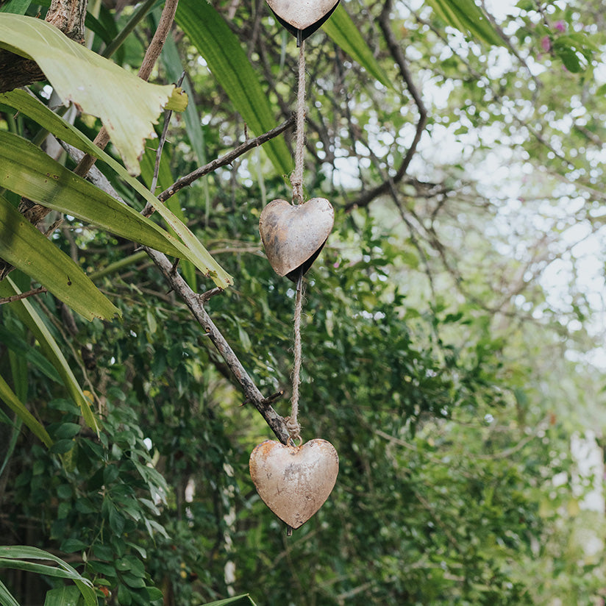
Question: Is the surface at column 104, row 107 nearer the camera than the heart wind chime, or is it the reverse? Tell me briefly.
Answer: The surface at column 104, row 107, it seems.

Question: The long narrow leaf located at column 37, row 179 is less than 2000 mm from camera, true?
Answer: yes

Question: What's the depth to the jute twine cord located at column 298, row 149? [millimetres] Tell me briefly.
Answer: I'd estimate 957 mm.

